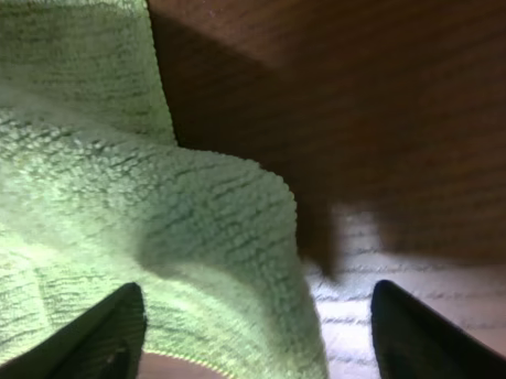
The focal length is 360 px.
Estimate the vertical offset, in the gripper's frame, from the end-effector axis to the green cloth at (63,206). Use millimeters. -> up 27
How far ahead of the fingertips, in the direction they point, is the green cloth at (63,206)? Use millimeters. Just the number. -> 7
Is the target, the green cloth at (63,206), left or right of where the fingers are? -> left
